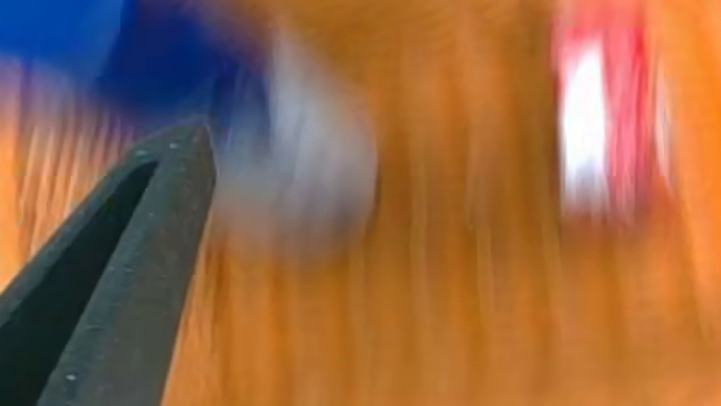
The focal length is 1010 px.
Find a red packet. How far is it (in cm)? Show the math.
Pixel: (607, 67)
Endpoints: (557, 109), (660, 104)
Span in pixels = sqrt((660 - 557)**2 + (109 - 104)**2) = 103 px
Physical span ~ 2.7 cm
Distance = focal length * physical span / span in pixels = 1010 * 2.7 / 103 = 26.5 cm
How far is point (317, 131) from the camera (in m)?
0.291
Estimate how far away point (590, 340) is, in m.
0.338
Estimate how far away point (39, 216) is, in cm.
30.9
